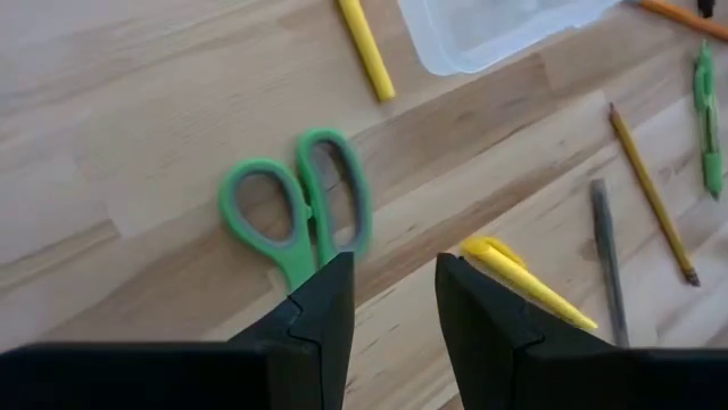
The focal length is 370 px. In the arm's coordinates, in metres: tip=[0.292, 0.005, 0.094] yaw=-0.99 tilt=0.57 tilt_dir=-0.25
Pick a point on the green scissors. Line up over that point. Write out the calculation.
Green scissors: pixel (289, 251)
Going straight down, the gripper lands at: (313, 249)
Offset right in the image: about -0.012 m
Offset up in the image: about 0.000 m
Image right, in the arm's axes = (cos(yaw), sin(yaw)) = (cos(-0.99), sin(-0.99)) = (0.549, -0.836)
Image up, in the arm's axes = (-sin(yaw), cos(yaw)) = (0.836, 0.549)
Move = offset right * image right + offset up * image up = -0.012 * (0.549, -0.836) + 0.000 * (0.836, 0.549) = (-0.007, 0.010) m
New position = tip + move = (0.292, 0.005) + (-0.007, 0.010) = (0.285, 0.015) m
Distance to move = sqrt((-0.007)^2 + 0.010^2) = 0.012 m
Lined up before the move (within 0.02 m)? 0.012 < 0.02, so yes
